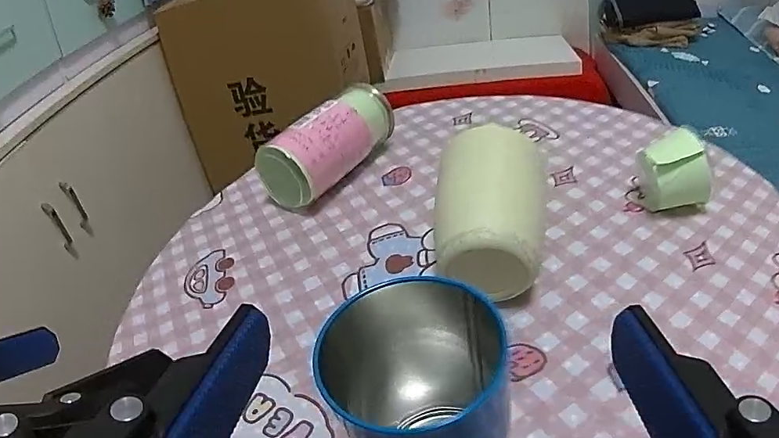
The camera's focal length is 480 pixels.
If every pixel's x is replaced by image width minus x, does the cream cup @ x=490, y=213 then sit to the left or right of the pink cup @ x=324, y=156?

left

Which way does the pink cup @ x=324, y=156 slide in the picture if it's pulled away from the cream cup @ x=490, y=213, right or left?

left

